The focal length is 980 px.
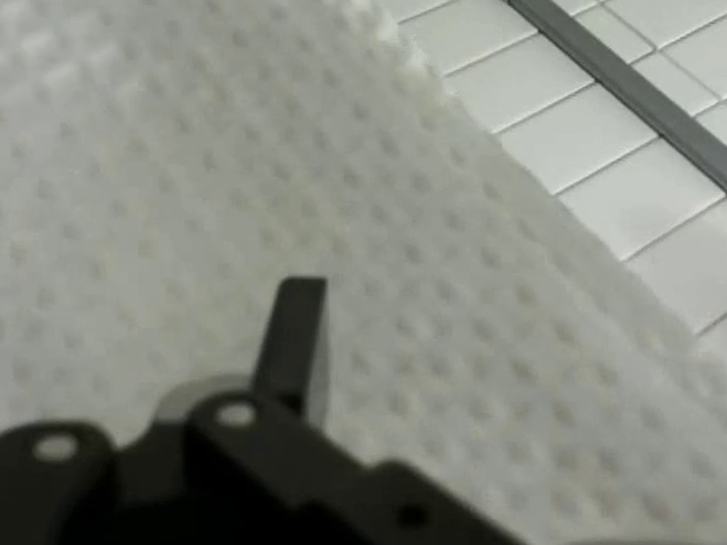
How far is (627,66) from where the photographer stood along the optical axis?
0.816 metres

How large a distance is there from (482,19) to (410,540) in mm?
818

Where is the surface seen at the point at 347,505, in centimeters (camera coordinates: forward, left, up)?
(9.2, 0.1, -2.1)

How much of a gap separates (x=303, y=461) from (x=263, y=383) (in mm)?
22

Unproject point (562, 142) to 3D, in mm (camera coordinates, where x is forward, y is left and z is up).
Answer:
(780, -161, 105)

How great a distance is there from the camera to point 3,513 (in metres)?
0.098

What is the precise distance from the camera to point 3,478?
0.103 metres

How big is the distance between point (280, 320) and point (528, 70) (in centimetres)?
72.5

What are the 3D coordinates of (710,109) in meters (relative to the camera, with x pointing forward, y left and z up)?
(0.796, -0.289, 0.136)

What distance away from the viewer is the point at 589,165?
767mm

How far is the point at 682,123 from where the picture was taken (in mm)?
778

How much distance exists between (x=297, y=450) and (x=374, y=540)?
23 millimetres

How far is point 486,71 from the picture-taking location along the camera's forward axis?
82.2 cm

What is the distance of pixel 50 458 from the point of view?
10.5cm

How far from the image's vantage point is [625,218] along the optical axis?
735 millimetres

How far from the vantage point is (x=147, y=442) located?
11.9cm
